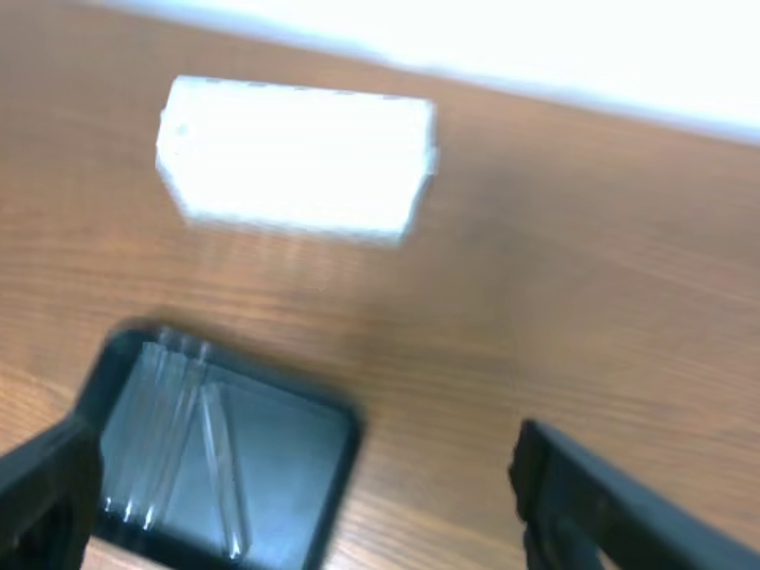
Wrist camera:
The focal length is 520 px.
sideways alignment to the black tray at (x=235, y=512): 5.8 cm to the left
the black tray offset from the jaw tips along pointing direction: 13.5 cm
